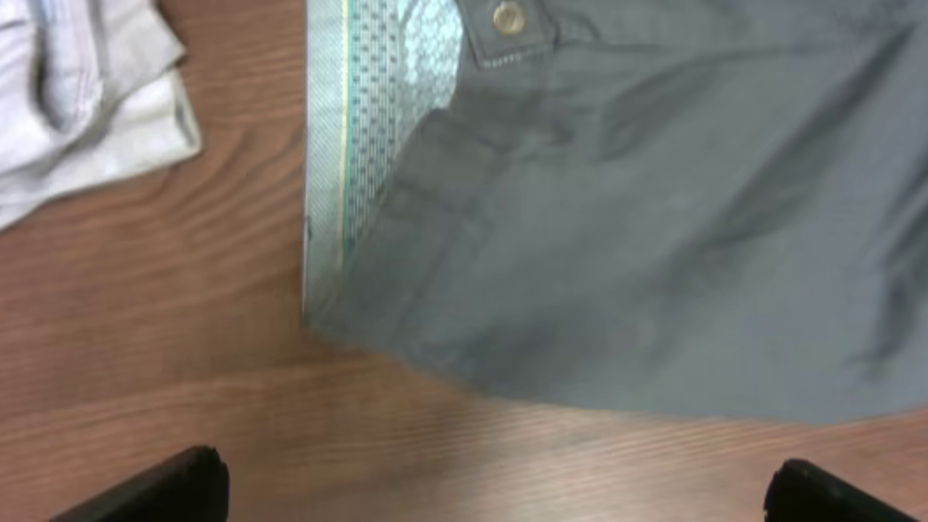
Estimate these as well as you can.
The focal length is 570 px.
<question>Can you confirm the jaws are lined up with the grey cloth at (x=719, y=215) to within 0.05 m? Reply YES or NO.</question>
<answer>NO.</answer>
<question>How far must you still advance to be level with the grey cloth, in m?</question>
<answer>0.214</answer>
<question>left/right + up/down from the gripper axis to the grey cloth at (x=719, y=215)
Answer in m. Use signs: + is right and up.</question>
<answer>0.116, -0.031</answer>
